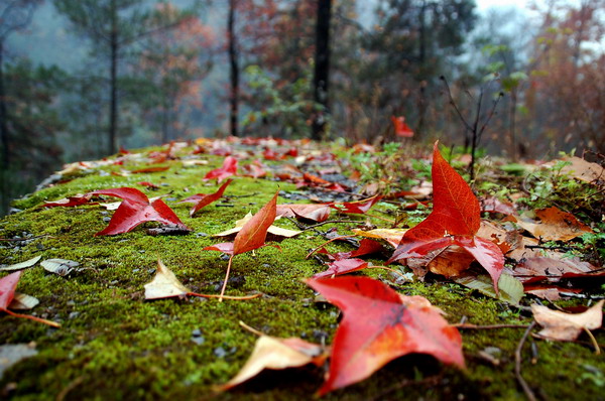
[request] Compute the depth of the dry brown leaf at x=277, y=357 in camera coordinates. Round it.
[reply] 20 centimeters
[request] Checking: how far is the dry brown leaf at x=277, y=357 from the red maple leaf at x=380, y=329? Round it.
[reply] 5 centimeters
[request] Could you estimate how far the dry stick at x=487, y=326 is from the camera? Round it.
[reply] 25 centimeters
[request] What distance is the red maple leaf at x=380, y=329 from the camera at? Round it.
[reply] 20 centimeters
